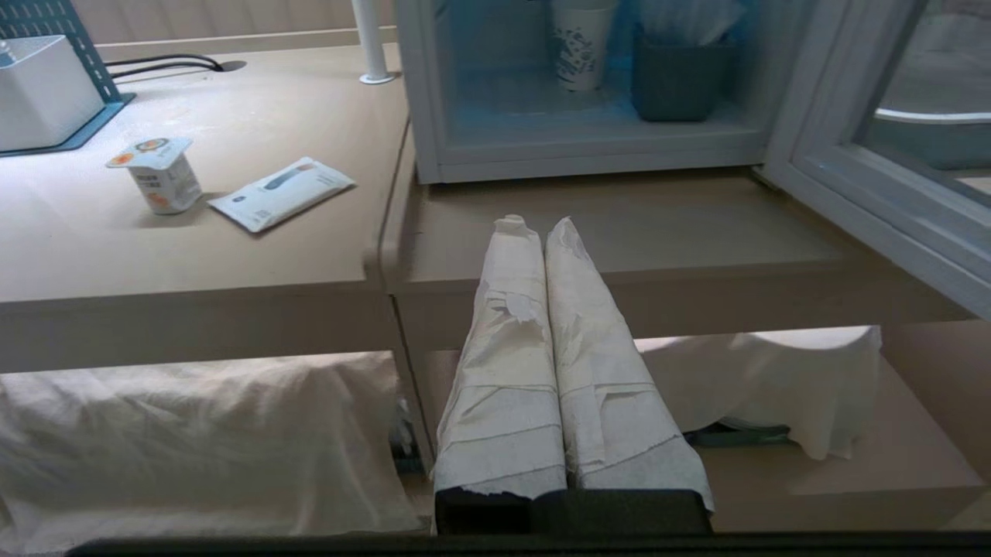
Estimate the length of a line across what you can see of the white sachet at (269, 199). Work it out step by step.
True span ~ 11.8 cm
Edge pixels: (231, 217), (335, 170)
Span in pixels = sqrt((335 - 231)**2 + (217 - 170)**2) = 114 px
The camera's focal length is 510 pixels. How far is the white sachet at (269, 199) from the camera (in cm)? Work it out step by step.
Depth = focal length * true span / span in pixels = 510 * 11.8 / 114 = 52.8 cm
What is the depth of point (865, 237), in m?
0.403
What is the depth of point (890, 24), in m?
0.362
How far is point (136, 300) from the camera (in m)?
0.433
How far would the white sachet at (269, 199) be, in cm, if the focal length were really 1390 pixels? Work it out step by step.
Depth = focal length * true span / span in pixels = 1390 * 11.8 / 114 = 143.9 cm
